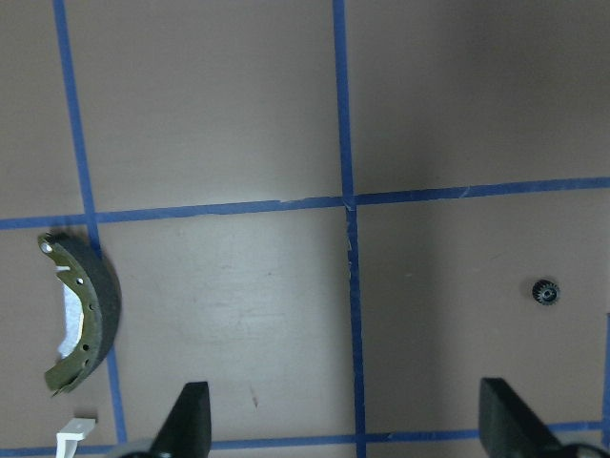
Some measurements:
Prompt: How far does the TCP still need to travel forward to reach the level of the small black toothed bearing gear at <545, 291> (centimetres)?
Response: 22.6 centimetres

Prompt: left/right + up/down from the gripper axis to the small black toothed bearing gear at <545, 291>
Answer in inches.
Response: Right 7.7 inches, then down 0.8 inches

